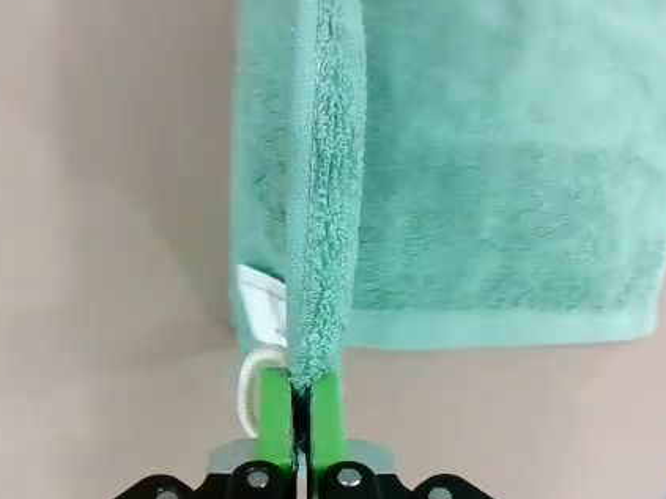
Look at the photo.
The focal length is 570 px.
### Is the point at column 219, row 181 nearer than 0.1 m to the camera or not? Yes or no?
No.

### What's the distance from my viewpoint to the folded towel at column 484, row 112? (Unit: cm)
23.7 cm.

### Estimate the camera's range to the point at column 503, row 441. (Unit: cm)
30.2 cm.

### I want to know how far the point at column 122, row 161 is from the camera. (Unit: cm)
21.0 cm.

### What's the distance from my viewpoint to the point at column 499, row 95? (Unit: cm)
23.6 cm.

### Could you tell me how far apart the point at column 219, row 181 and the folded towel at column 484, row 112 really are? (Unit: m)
0.116 m.

